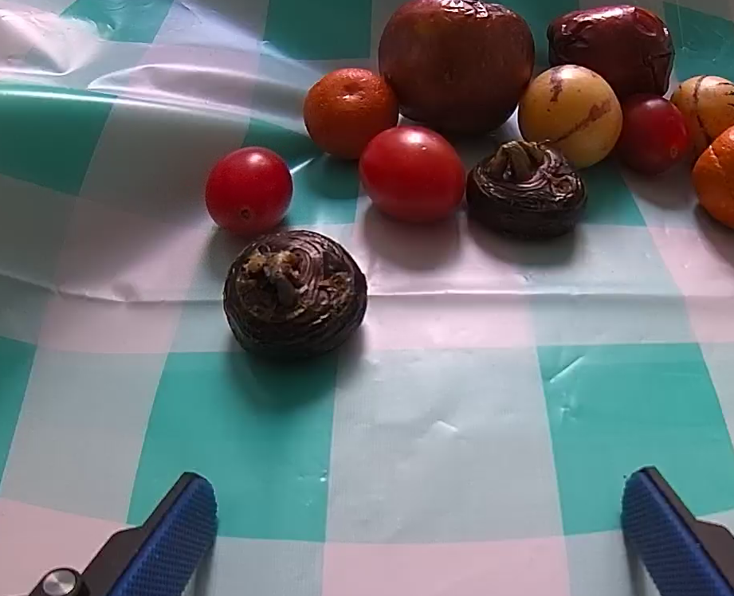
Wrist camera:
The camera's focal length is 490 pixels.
farther item, the teal-and-white checked tablecloth seen at <439, 407> vs the big red apple seen at <455, 52> ... the big red apple
farther item, the yellow fruit seen at <569, 114> vs the spot at pixel <72, 572> ... the yellow fruit seen at <569, 114>
farther item, the spot at pixel <107, 74> vs the spot at pixel <647, 302> ... the spot at pixel <107, 74>
farther item, the spot at pixel <531, 107> vs the spot at pixel <344, 461> ... the spot at pixel <531, 107>
farther item, the spot at pixel <633, 264> vs the tangerine seen at <349, 114> ... the tangerine seen at <349, 114>
the spot at pixel <433, 496> depth value ... 0.112 meters
d(the tangerine seen at <349, 114>, the yellow fruit seen at <569, 114>) ... 0.085 meters
